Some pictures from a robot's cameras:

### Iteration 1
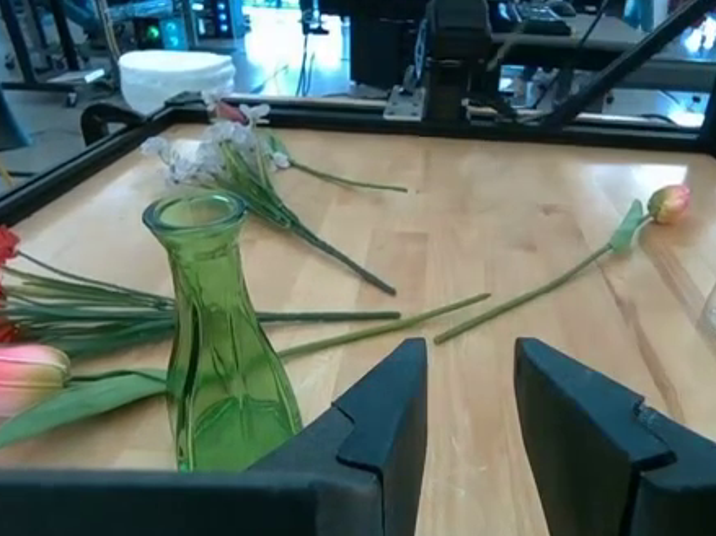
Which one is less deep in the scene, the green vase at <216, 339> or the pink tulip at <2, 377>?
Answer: the green vase
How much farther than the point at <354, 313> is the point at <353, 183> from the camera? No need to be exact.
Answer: approx. 0.21 meters
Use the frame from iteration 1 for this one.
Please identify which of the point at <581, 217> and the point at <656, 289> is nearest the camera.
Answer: the point at <656, 289>
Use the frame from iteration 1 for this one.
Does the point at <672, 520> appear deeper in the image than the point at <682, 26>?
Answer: no

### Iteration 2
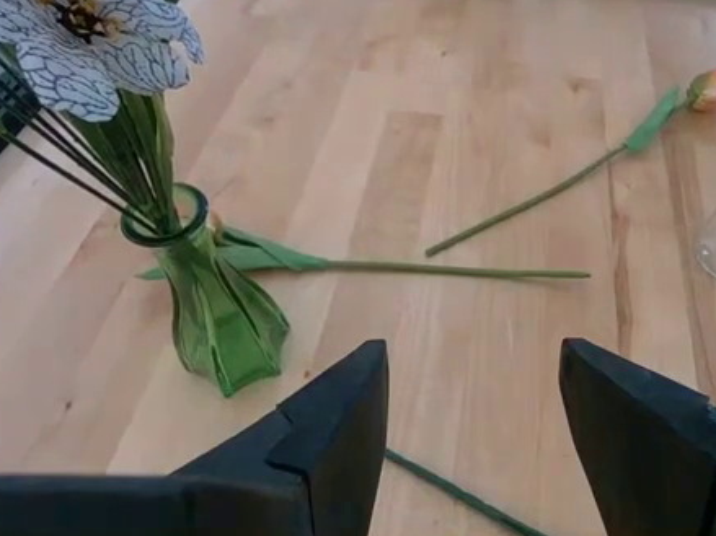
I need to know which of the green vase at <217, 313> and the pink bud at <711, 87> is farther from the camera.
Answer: the pink bud
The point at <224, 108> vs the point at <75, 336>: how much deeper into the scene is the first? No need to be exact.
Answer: approx. 0.13 meters
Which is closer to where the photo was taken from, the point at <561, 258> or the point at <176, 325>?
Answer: the point at <176, 325>

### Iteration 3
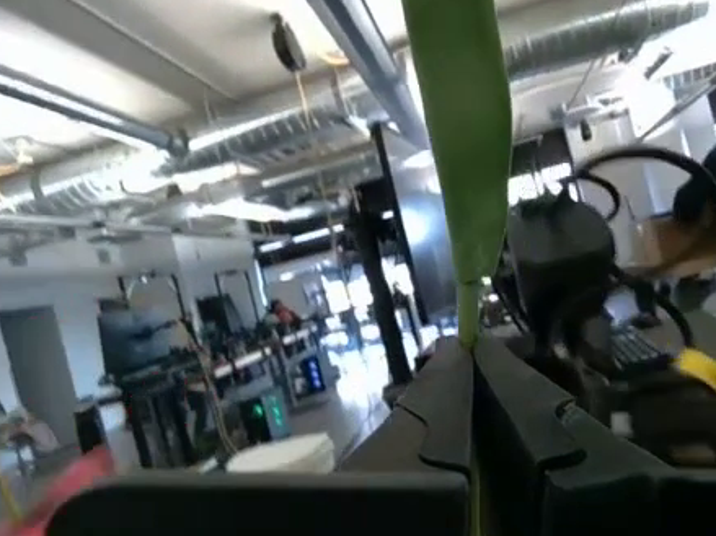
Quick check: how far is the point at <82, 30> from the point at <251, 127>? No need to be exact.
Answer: approx. 1.23 meters
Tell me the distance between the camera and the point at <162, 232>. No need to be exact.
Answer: approx. 5.33 meters
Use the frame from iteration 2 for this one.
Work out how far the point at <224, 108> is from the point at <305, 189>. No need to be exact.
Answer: approx. 0.13 meters
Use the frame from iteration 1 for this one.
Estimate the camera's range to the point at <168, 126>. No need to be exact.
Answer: approx. 0.73 meters

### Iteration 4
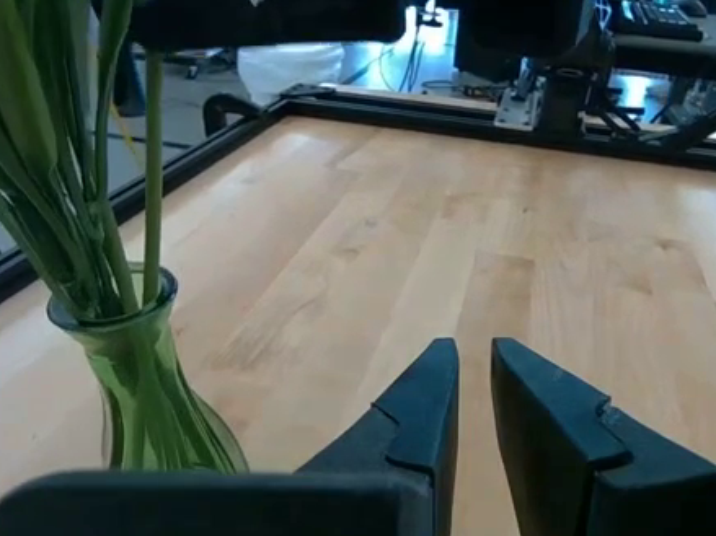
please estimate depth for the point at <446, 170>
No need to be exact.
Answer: approx. 0.59 meters
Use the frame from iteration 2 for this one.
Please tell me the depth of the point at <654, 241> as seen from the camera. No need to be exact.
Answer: approx. 0.36 meters
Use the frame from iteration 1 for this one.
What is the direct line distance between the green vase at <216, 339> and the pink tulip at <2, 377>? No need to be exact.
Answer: approx. 0.12 meters
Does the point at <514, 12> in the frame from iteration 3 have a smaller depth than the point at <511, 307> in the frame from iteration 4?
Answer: no
